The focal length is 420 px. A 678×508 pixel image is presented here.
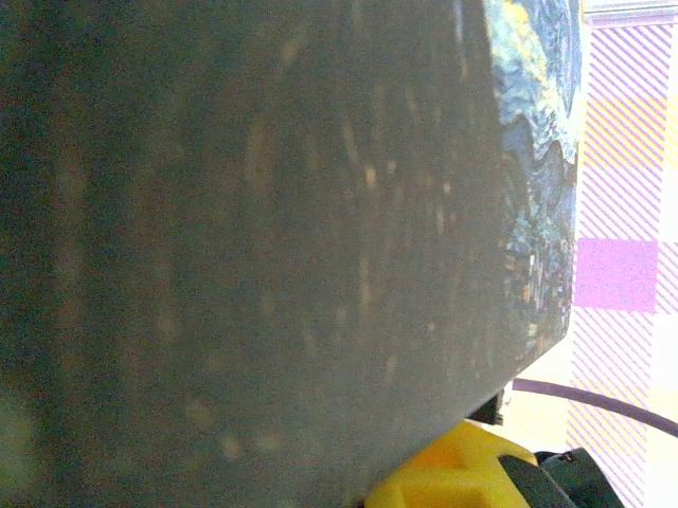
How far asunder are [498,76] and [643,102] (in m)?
0.58

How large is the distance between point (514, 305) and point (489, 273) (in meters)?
0.01

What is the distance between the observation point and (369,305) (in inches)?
2.07

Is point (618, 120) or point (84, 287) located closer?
point (84, 287)

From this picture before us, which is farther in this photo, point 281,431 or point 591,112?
point 591,112

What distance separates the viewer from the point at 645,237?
501 mm

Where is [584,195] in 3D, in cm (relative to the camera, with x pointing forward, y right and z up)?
(52.0, 31.7, 7.6)

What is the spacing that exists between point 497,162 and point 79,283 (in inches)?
2.75

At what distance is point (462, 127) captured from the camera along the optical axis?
0.07m

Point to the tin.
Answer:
[535,159]

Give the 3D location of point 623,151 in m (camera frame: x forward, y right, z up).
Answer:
(0.511, 0.361, 0.129)

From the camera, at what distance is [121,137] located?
0.03m

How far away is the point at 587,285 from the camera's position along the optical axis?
51.5cm

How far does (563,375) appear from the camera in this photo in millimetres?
518

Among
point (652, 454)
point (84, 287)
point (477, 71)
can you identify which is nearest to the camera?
point (84, 287)

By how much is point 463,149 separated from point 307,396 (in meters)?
0.05

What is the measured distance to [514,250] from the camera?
0.08 metres

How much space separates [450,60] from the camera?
6.5 cm
